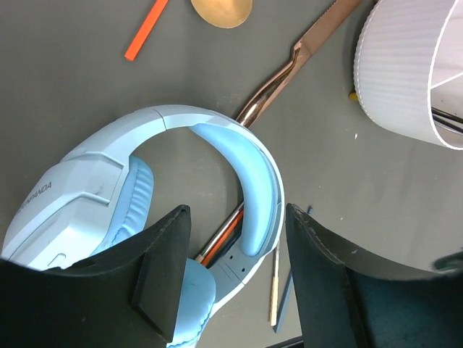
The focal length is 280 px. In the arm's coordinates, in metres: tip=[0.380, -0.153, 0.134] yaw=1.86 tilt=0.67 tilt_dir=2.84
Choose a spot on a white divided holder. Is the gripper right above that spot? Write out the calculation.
White divided holder: at (409, 54)
Going straight down, the gripper lands at: (185, 157)
Gap right in the image ~ 0.154 m
Gap up in the image ~ 0.083 m
Image right, in the arm's axes = (cos(yaw), sin(yaw)) = (cos(1.86), sin(1.86)) = (-0.285, 0.958)
Image up, in the arm's axes = (-sin(yaw), cos(yaw)) = (-0.958, -0.285)
Move = gap right * image right + gap up * image up = 0.154 * (-0.285, 0.958) + 0.083 * (-0.958, -0.285) = (-0.123, 0.124) m
Goal = tip + move = (0.380, -0.153) + (-0.123, 0.124) = (0.257, -0.029) m
Length of the move = sqrt((-0.123)**2 + 0.124**2) = 0.175 m
Lined up (within 0.02 m)? 0.175 >= 0.02, so no
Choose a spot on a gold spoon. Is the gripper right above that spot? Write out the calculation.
Gold spoon: at (222, 14)
Going straight down, the gripper lands at: (185, 157)
Gap right in the image ~ 0.027 m
Gap up in the image ~ 0.110 m
Image right, in the arm's axes = (cos(yaw), sin(yaw)) = (cos(1.86), sin(1.86)) = (-0.285, 0.958)
Image up, in the arm's axes = (-sin(yaw), cos(yaw)) = (-0.958, -0.285)
Move = gap right * image right + gap up * image up = 0.027 * (-0.285, 0.958) + 0.110 * (-0.958, -0.285) = (-0.113, -0.005) m
Goal = tip + move = (0.380, -0.153) + (-0.113, -0.005) = (0.267, -0.158) m
Length of the move = sqrt((-0.113)**2 + (-0.005)**2) = 0.113 m
Lined up (within 0.02 m)? 0.113 >= 0.02, so no
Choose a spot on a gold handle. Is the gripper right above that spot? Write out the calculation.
Gold handle: at (273, 86)
Going straight down, the gripper lands at: (185, 157)
Gap right in the image ~ 0.083 m
Gap up in the image ~ 0.059 m
Image right, in the arm's axes = (cos(yaw), sin(yaw)) = (cos(1.86), sin(1.86)) = (-0.285, 0.958)
Image up, in the arm's axes = (-sin(yaw), cos(yaw)) = (-0.958, -0.285)
Move = gap right * image right + gap up * image up = 0.083 * (-0.285, 0.958) + 0.059 * (-0.958, -0.285) = (-0.080, 0.063) m
Goal = tip + move = (0.380, -0.153) + (-0.080, 0.063) = (0.300, -0.090) m
Length of the move = sqrt((-0.080)**2 + 0.063**2) = 0.102 m
Lined up (within 0.02 m)? 0.102 >= 0.02, so no
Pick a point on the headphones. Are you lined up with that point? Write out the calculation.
Headphones: at (89, 203)
Going straight down, the gripper lands at: (185, 157)
Gap right in the image ~ -0.072 m
Gap up in the image ~ 0.005 m, after correcting for the viewing angle (in raw pixels, the point is below the landing spot)
Image right, in the arm's axes = (cos(yaw), sin(yaw)) = (cos(1.86), sin(1.86)) = (-0.285, 0.958)
Image up, in the arm's axes = (-sin(yaw), cos(yaw)) = (-0.958, -0.285)
Move = gap right * image right + gap up * image up = -0.072 * (-0.285, 0.958) + 0.005 * (-0.958, -0.285) = (0.016, -0.070) m
Goal = tip + move = (0.380, -0.153) + (0.016, -0.070) = (0.396, -0.223) m
Length of the move = sqrt(0.016**2 + (-0.070)**2) = 0.072 m
Lined up (within 0.02 m)? 0.072 >= 0.02, so no
